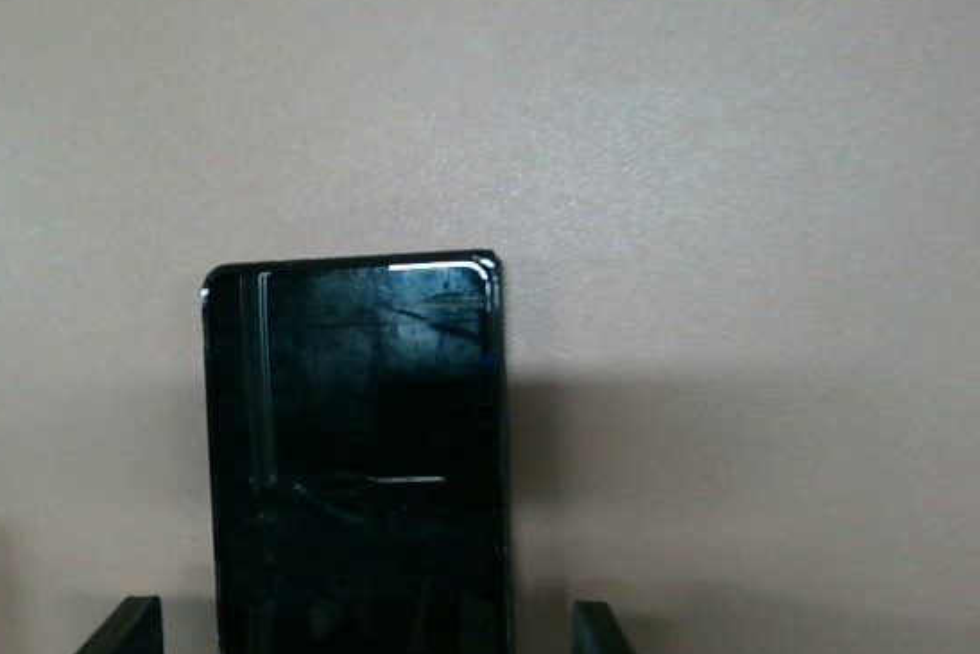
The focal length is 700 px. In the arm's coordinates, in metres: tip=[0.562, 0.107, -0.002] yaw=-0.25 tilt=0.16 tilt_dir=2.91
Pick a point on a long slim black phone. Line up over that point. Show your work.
Long slim black phone: at (357, 398)
Spot straight below the gripper: (368, 616)
Gap right in the image ~ 0.000 m
Gap up in the image ~ 0.053 m
Image right, in the arm's axes = (cos(yaw), sin(yaw)) = (cos(-0.25), sin(-0.25)) = (0.969, -0.247)
Image up, in the arm's axes = (-sin(yaw), cos(yaw)) = (0.247, 0.969)
Move = gap right * image right + gap up * image up = 0.000 * (0.969, -0.247) + 0.053 * (0.247, 0.969) = (0.013, 0.051) m
New position = tip + move = (0.562, 0.107) + (0.013, 0.051) = (0.575, 0.158) m
Length of the move = sqrt(0.013**2 + 0.051**2) = 0.053 m
Lined up before the move (within 0.02 m)? 0.053 >= 0.02, so no
